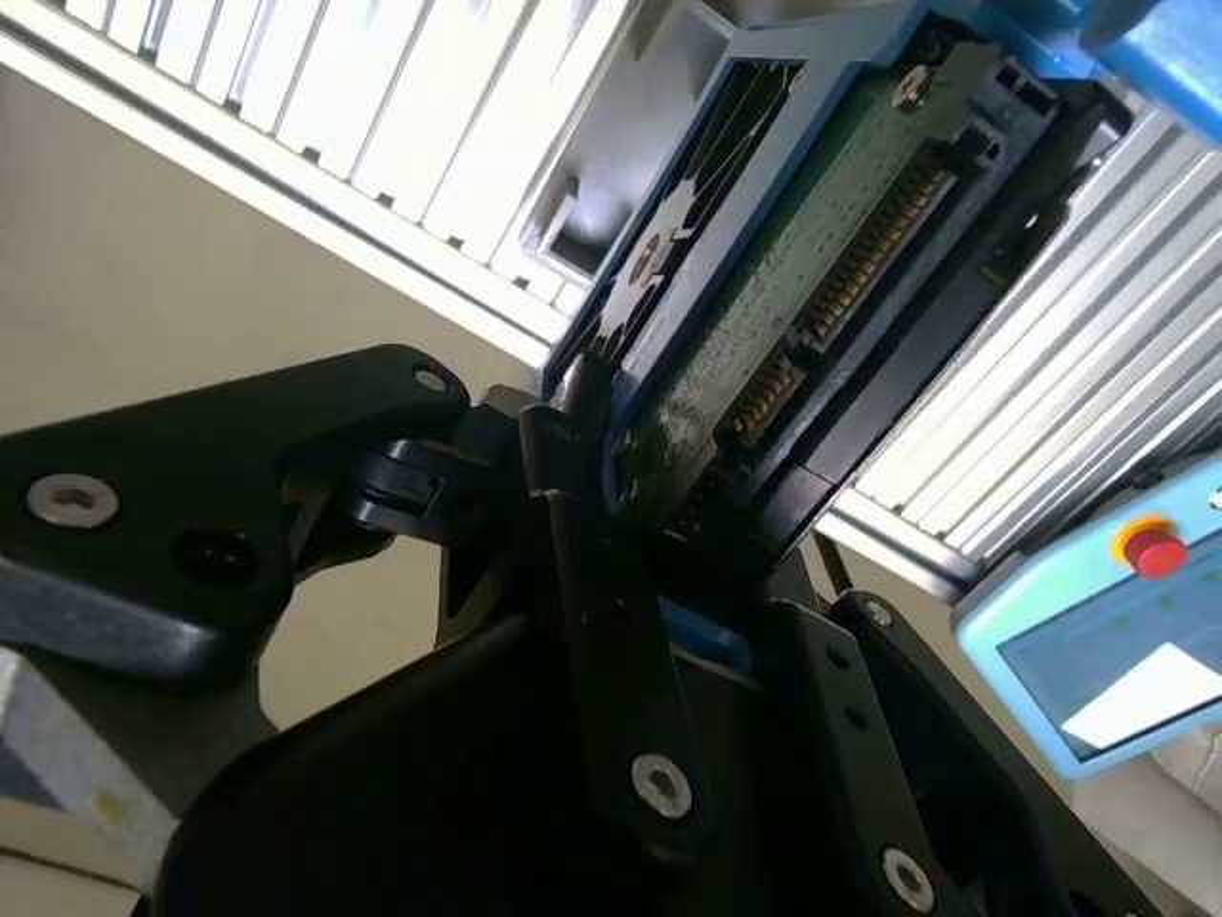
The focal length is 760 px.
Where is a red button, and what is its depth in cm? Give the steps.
Pixel: (1156, 553)
Endpoints: (1135, 533), (1173, 571)
Apparent size = √((1173 − 1135)² + (571 − 533)²) = 54 px
Real size ≈ 2.9 cm
Distance from the camera = focal length × real size / apparent size = 760 × 2.9 / 54 = 40.8 cm
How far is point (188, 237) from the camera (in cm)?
119.6
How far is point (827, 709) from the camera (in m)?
0.086
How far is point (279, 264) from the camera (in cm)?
121.5
